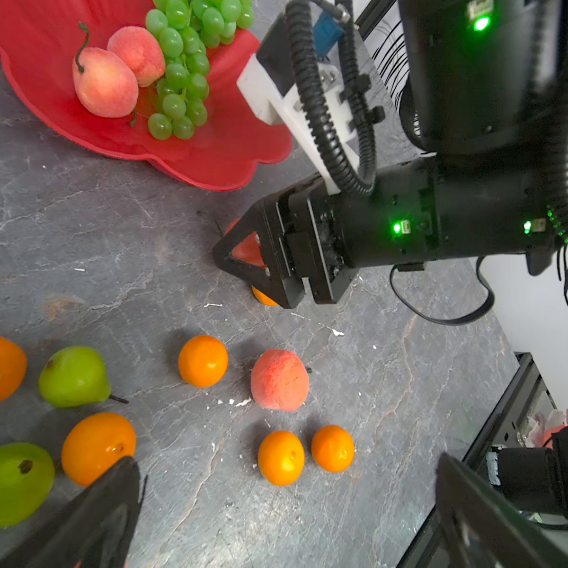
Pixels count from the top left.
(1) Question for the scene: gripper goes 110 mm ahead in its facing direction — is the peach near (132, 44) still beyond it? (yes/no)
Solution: yes
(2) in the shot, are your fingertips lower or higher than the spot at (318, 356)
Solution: lower
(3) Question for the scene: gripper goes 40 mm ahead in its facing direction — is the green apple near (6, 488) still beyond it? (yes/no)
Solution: no
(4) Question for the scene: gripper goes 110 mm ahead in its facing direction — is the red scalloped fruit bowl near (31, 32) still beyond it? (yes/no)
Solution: yes
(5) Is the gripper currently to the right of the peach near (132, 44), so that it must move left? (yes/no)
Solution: yes
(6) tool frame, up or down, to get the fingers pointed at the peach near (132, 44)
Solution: up
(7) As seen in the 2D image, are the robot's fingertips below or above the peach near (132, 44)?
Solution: below
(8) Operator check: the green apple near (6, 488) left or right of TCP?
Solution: left
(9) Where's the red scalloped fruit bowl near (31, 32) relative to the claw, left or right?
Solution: left
